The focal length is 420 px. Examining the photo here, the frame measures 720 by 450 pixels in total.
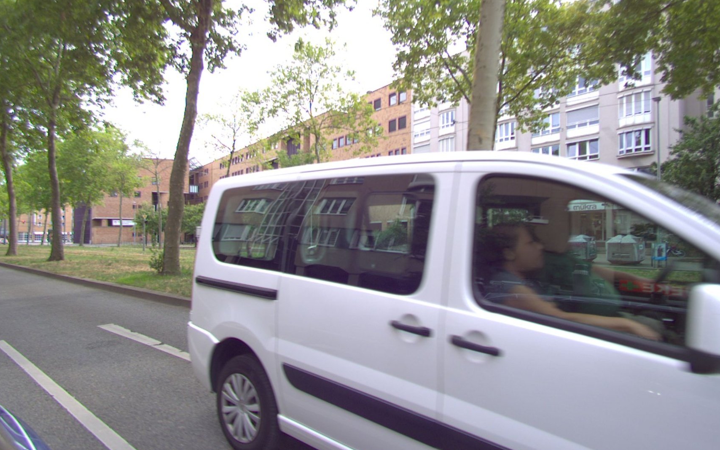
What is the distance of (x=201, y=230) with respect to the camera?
324cm

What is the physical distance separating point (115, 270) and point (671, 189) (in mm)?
18311

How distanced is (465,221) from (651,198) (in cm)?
69

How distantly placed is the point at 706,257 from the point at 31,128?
132ft

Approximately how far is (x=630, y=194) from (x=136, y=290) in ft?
36.9

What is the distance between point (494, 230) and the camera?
1722mm

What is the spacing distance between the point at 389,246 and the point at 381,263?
1984mm

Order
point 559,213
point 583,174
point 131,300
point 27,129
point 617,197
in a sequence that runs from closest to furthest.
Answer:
point 617,197 < point 583,174 < point 559,213 < point 131,300 < point 27,129

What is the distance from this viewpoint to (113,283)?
39.2 ft

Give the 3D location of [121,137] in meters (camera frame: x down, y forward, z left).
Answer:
(-9.77, 48.28, 27.39)

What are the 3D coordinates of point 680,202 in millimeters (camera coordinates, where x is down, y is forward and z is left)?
(-72, 1382, -1051)

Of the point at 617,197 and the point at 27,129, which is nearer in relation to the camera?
the point at 617,197

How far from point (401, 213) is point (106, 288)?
12024 millimetres

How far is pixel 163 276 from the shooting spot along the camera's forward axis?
12615 mm

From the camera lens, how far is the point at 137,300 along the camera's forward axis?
32.4 feet

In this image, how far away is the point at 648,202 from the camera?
56.9 inches

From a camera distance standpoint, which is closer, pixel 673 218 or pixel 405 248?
pixel 673 218

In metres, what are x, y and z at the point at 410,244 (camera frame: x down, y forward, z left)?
(0.10, 2.16, -0.26)

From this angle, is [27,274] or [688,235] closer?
[688,235]

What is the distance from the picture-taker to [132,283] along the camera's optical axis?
11.5 metres

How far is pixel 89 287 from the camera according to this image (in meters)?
12.5

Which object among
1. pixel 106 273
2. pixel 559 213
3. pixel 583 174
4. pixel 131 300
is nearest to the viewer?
pixel 583 174

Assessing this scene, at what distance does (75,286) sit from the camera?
1290cm
